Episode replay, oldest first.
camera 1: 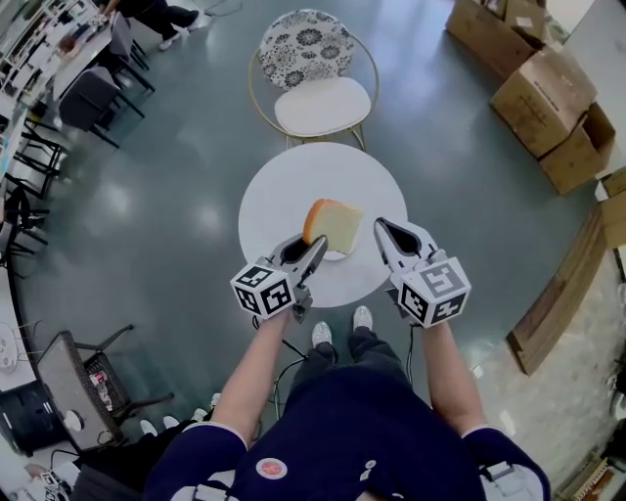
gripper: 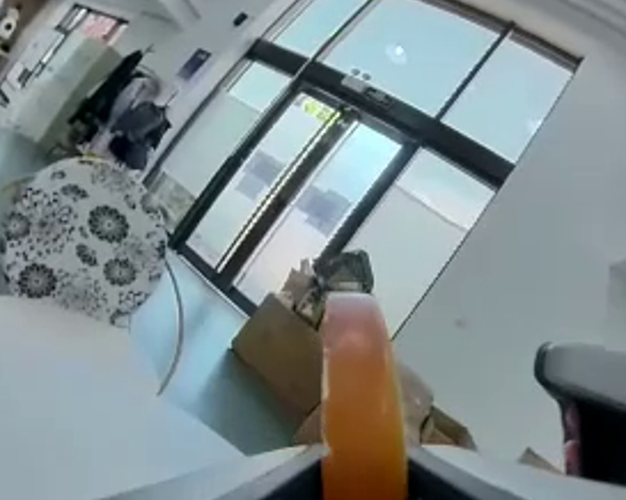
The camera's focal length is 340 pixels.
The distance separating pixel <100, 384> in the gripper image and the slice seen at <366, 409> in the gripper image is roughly 0.40 meters.
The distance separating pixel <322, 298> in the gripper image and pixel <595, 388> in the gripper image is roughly 2.38 meters.
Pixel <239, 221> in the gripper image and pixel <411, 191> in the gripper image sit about 1.82 meters from each other.
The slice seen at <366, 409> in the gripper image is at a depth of 0.09 meters.
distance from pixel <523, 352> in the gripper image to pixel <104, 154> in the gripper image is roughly 4.53 meters
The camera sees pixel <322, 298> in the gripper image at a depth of 2.49 meters.
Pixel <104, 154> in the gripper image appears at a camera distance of 3.52 meters.
